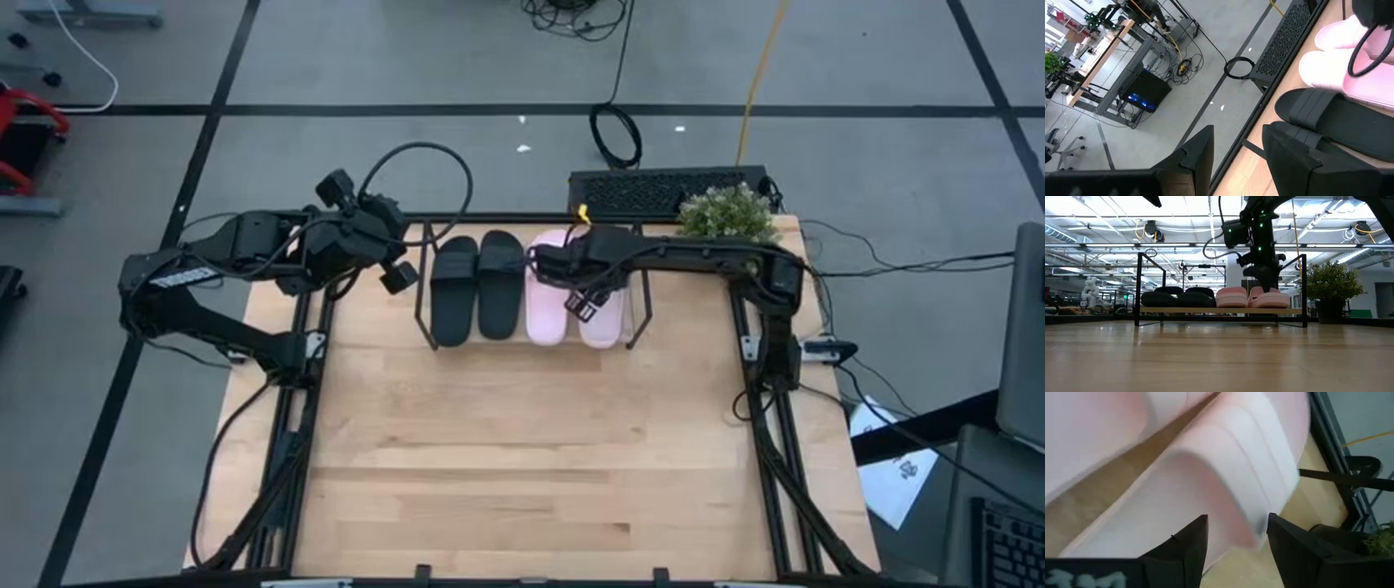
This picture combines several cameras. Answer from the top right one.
For alignment with the black slides @ [1333, 117], the direction of travel is right.
Projected onto the approach axis, the distance from the fingertips to the black slides @ [1333, 117] comes to 22 cm.
